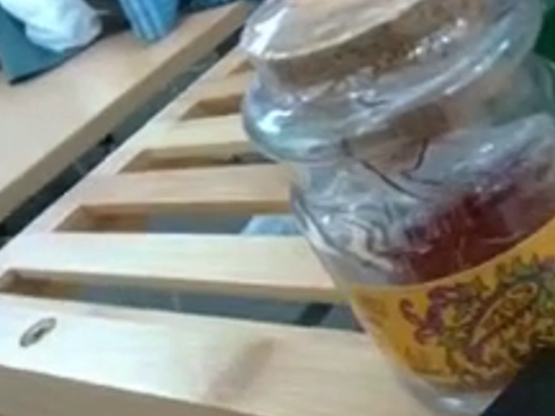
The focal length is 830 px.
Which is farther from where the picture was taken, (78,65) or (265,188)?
(78,65)

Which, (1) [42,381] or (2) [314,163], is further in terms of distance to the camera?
(1) [42,381]

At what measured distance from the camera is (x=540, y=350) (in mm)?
108

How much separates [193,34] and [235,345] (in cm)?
105.6

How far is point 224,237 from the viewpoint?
8.82 inches

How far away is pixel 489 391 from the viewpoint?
114 millimetres

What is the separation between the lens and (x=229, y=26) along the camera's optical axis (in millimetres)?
1221

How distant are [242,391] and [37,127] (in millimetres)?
1037

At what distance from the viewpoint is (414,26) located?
0.094 m

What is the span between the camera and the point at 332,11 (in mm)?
102

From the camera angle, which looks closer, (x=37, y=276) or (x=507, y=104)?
(x=507, y=104)

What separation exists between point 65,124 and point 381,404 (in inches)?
39.60

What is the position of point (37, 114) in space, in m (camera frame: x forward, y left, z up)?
(1.216, 0.305, 0.122)

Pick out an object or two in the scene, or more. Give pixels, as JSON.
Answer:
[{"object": "tiny clear jar", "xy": [435, 191]}]

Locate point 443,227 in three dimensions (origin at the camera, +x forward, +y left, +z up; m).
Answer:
(0.100, -0.020, -0.002)

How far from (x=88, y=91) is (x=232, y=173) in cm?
95.4

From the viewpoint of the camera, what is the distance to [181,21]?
4.216 ft

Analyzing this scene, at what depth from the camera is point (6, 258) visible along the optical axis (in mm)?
274
